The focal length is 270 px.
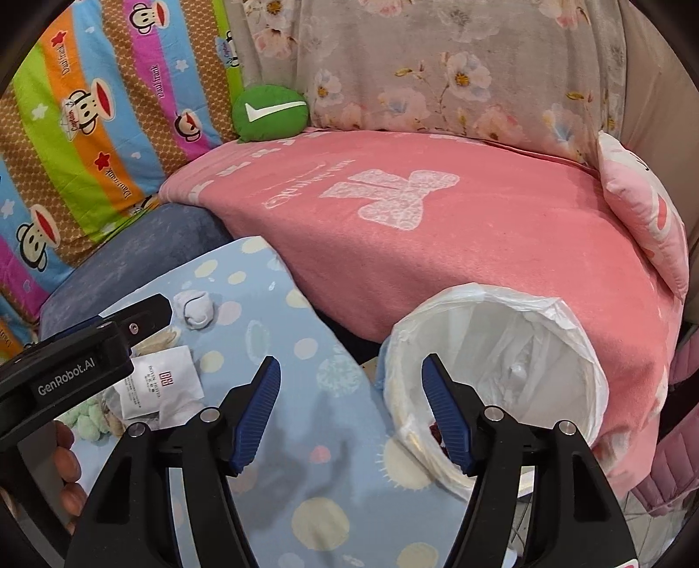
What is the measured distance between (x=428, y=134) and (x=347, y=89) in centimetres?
37.5

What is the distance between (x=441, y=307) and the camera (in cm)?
30.3

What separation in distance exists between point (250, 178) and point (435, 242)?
539 mm

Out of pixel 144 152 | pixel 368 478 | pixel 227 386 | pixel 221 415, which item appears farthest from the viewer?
pixel 144 152

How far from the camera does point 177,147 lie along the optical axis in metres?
0.795

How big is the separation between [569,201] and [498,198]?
19.7 cm

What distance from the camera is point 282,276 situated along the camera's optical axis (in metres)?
0.415

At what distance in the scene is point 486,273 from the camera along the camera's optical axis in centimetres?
32.2

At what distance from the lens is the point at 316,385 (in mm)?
276

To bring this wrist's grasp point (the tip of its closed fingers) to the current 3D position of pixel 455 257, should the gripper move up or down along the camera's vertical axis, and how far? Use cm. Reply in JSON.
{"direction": "up", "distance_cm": 8.6}

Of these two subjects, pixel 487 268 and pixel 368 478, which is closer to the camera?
pixel 368 478

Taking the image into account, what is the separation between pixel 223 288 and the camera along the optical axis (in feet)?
1.335

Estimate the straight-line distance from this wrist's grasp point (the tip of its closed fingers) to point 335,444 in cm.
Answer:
14.5

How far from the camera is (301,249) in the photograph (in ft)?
1.631

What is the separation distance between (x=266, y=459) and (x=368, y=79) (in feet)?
3.644

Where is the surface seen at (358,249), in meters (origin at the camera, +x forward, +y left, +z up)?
(0.418, -0.011, 0.069)

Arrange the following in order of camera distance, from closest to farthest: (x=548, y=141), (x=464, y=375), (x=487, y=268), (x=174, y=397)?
(x=174, y=397) < (x=487, y=268) < (x=464, y=375) < (x=548, y=141)

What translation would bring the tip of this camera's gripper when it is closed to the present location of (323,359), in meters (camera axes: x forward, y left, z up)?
(0.170, 0.032, -0.038)

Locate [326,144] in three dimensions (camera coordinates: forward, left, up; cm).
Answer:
(82.5, 8.6, 51.1)

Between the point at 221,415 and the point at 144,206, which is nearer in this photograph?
the point at 221,415

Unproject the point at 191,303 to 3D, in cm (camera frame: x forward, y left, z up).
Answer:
(32.9, 22.2, -1.4)

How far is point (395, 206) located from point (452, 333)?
0.235 meters

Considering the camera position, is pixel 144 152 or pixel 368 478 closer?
pixel 368 478

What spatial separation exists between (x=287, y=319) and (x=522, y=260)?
33.6cm

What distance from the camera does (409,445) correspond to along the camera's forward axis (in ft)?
0.675

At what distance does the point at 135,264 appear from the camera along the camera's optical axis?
555mm

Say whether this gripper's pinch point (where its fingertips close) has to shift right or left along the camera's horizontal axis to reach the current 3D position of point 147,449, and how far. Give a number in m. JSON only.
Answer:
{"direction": "left", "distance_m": 0.062}
